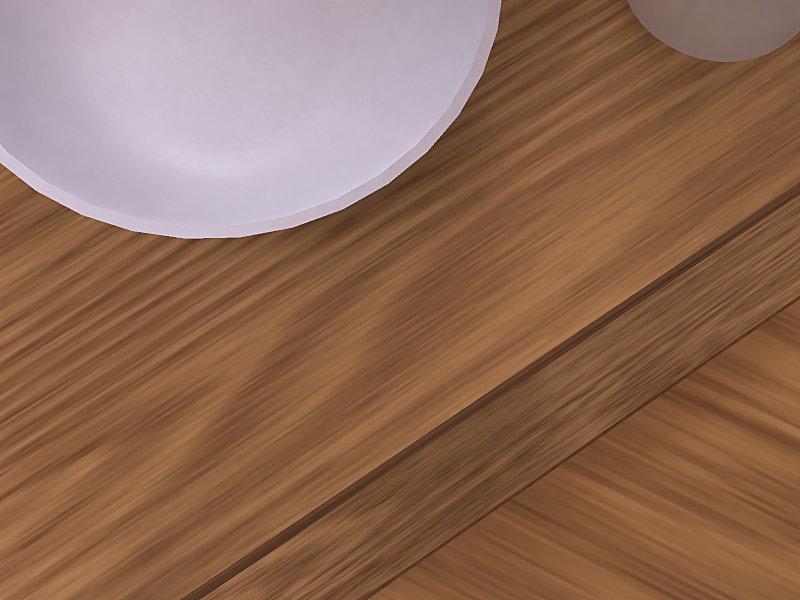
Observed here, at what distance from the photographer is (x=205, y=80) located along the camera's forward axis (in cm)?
36.7

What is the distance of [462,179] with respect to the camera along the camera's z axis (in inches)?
14.34

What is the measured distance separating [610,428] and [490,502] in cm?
6.8

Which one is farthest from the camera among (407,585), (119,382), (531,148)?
(407,585)

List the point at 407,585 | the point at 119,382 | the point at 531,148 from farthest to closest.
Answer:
the point at 407,585
the point at 531,148
the point at 119,382

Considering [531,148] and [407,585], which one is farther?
[407,585]

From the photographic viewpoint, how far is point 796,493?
25.37 inches

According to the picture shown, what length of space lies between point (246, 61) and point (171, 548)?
0.129m

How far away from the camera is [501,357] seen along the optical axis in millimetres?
349

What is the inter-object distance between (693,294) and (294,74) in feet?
1.103

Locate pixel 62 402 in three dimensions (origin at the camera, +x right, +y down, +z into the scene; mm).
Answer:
(-83, 25, 343)

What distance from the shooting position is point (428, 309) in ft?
1.157

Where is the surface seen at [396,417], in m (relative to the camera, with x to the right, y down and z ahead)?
(-0.001, 0.029, 0.344)

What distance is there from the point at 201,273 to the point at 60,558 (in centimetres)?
7.8

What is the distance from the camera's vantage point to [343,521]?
2.023 ft

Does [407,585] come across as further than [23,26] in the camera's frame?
Yes

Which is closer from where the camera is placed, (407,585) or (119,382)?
(119,382)

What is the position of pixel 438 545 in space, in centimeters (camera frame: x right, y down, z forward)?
(1.7, 10.9, 61.4)

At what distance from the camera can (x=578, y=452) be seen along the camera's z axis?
645 mm

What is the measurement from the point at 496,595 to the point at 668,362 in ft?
0.437

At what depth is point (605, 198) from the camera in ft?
1.193

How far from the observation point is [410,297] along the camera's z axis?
35.4 cm

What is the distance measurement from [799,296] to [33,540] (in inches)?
17.11
